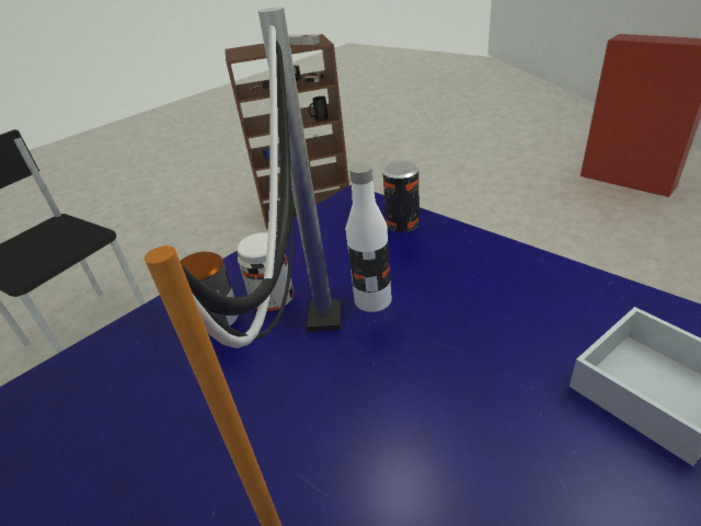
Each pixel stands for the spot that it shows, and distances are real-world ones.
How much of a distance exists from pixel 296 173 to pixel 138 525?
0.428m

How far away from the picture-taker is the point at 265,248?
71.6 centimetres

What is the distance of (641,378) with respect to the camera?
1.936 feet

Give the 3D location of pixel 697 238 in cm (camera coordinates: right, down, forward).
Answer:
(166.3, -11.8, 227.0)

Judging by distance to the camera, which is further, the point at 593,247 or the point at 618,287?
the point at 593,247

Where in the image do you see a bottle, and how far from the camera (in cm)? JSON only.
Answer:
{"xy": [367, 243], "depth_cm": 66.7}

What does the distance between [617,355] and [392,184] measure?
17.60 inches

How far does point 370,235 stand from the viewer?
0.660 metres

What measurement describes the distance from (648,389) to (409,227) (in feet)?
1.544

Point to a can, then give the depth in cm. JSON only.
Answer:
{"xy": [401, 196], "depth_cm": 86.6}

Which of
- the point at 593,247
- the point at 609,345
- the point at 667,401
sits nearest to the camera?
the point at 667,401

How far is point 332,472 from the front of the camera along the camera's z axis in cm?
53.3

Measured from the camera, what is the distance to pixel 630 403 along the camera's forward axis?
0.530 metres

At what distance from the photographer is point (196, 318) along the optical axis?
0.769ft

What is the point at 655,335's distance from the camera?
0.613 meters

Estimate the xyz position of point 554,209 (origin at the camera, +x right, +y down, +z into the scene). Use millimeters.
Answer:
(1122, -292, 2598)

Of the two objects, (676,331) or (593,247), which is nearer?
(676,331)

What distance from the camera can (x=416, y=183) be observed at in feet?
2.840

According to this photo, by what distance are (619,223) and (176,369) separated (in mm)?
2424
